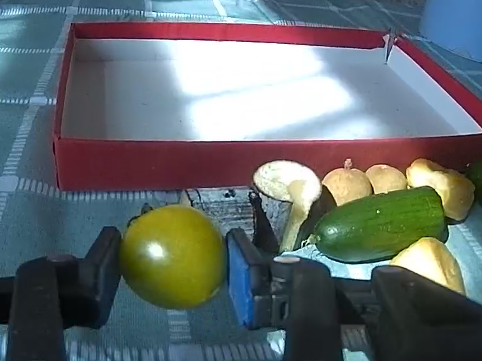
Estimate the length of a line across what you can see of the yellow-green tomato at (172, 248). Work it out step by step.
Physical size ~ 3.0 cm
Endpoints: (172, 205), (172, 308)
Size in pixels = 308 - 205 = 103 px
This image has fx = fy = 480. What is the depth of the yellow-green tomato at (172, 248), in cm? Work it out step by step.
Distance = focal length * physical size / size in pixels = 480 * 3.0 / 103 = 14.0 cm
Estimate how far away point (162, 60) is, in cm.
40.6
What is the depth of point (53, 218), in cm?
23.6
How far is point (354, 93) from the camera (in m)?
0.387
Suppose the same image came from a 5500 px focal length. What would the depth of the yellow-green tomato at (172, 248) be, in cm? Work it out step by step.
Distance = focal length * physical size / size in pixels = 5500 * 3.0 / 103 = 160.2 cm
